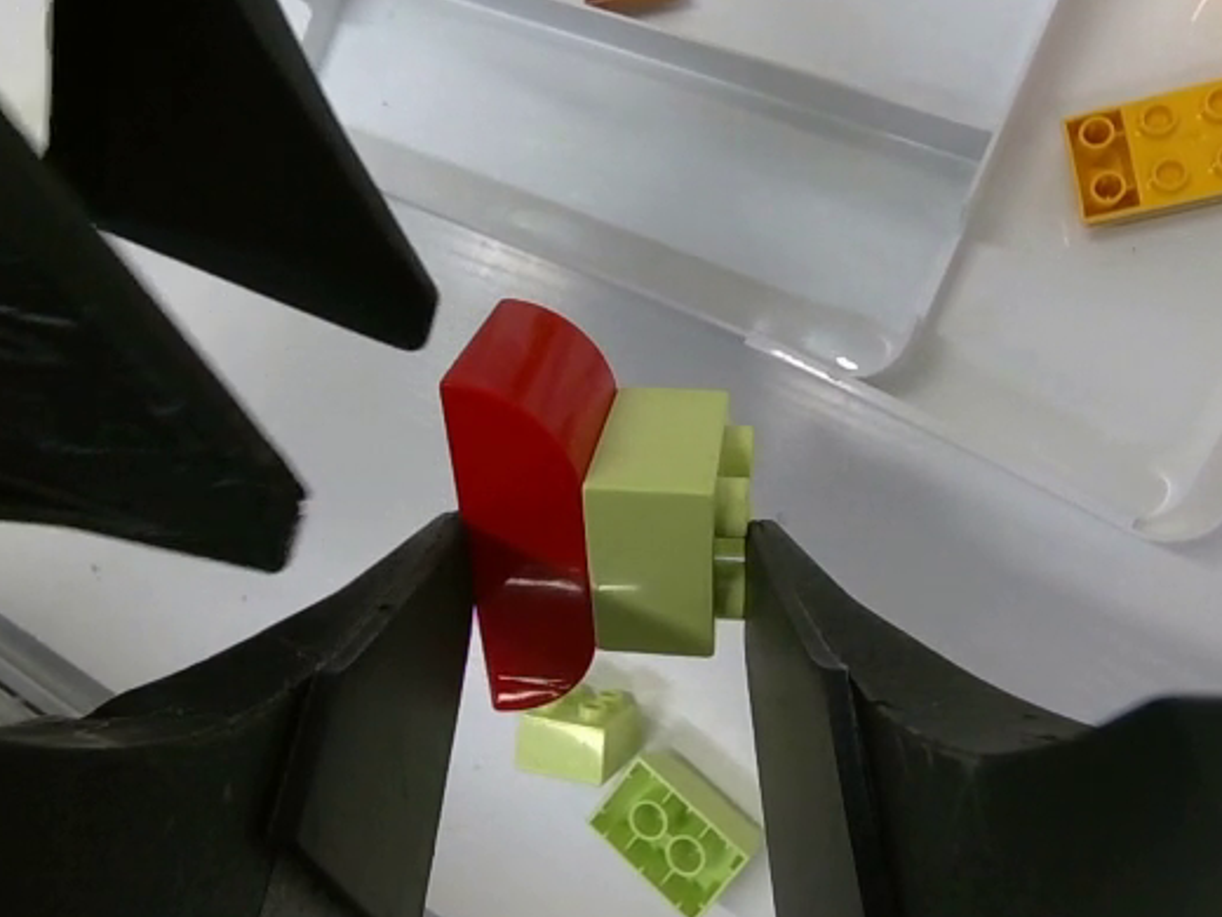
**Question:** From this view, does the square lime brick seen at column 666, row 819 appear narrower than 2 centimetres? Answer yes or no.
**Answer:** No

**Question:** Relative to where the white tray seen at column 771, row 156 is in the frame, is the square lime brick seen at column 666, row 819 up or down?
**Answer:** Down

